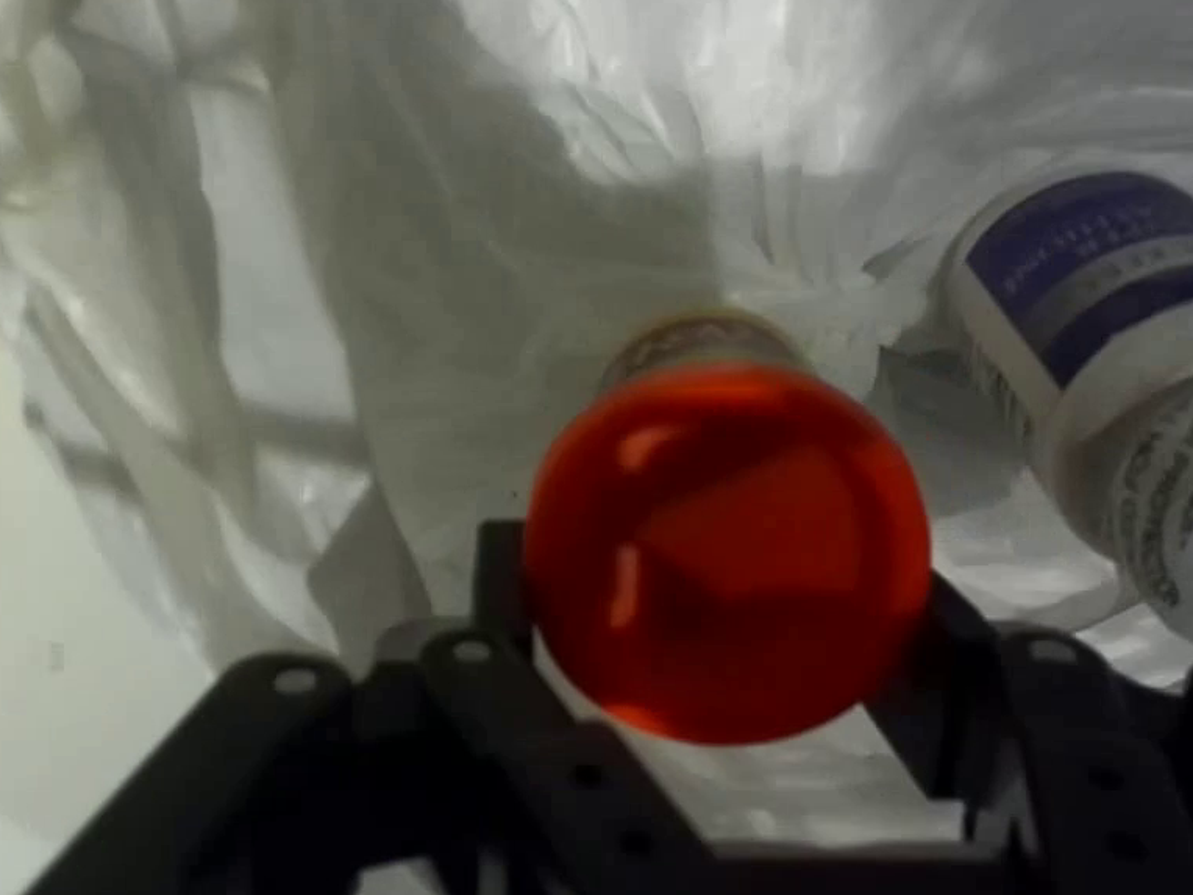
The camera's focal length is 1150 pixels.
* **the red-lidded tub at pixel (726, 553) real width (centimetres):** 5.1
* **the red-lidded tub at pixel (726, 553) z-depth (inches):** 5.6
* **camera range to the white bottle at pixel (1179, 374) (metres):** 0.152
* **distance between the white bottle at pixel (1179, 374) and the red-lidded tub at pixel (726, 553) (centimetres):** 6.7
